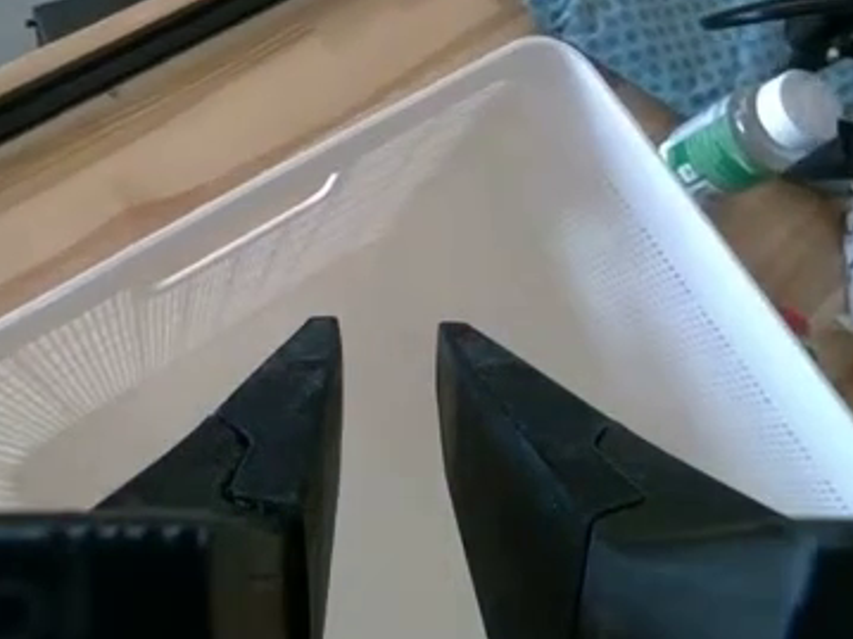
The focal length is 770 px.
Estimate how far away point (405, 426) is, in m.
0.465
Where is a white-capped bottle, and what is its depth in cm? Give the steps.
Pixel: (768, 124)
Endpoints: (730, 96), (776, 171)
Size in pixels = sqrt((776 - 730)^2 + (171 - 96)^2) = 88 px
Physical size ≈ 5.7 cm
Distance = focal length * physical size / size in pixels = 770 * 5.7 / 88 = 49.9 cm
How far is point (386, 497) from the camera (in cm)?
44.8
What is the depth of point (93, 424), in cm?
41.9
